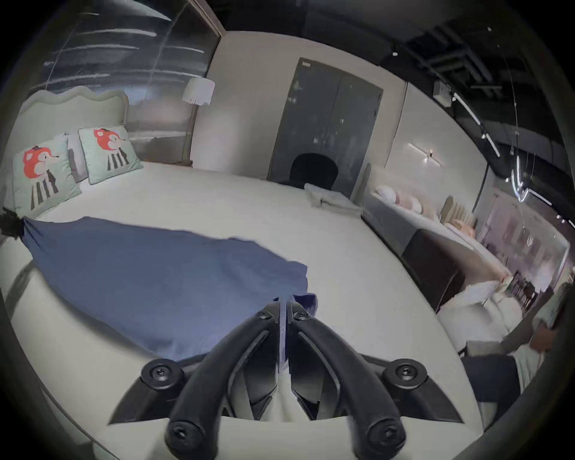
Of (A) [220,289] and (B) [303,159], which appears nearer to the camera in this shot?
(A) [220,289]

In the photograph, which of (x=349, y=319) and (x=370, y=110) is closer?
(x=349, y=319)

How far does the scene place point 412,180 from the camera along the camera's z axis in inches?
101.73

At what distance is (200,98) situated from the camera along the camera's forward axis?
1428 millimetres

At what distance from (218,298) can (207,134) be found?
2.787m

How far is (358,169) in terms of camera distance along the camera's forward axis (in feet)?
8.505

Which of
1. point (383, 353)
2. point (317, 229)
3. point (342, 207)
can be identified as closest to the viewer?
point (383, 353)

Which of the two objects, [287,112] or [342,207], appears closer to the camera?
[342,207]

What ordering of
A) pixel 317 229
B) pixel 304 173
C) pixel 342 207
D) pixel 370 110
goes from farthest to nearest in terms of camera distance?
pixel 370 110, pixel 304 173, pixel 342 207, pixel 317 229

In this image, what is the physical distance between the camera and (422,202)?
7.789ft

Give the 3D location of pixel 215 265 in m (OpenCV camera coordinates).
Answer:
(-0.133, 0.064, 0.292)

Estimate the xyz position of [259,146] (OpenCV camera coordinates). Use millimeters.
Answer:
(-432, -1282, 2376)

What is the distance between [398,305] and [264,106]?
9.024 ft

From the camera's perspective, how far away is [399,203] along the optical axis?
7.080 feet

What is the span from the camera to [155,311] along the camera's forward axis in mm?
178

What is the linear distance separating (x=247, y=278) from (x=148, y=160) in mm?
2121

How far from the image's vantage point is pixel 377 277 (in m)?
0.427

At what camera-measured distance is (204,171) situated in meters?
0.994

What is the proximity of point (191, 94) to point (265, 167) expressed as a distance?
1.535 metres

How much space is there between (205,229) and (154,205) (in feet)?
0.810

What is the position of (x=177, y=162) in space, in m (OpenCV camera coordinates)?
(-1.183, -0.739, 1.489)

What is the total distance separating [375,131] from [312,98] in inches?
45.39

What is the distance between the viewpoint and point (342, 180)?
268.9 centimetres
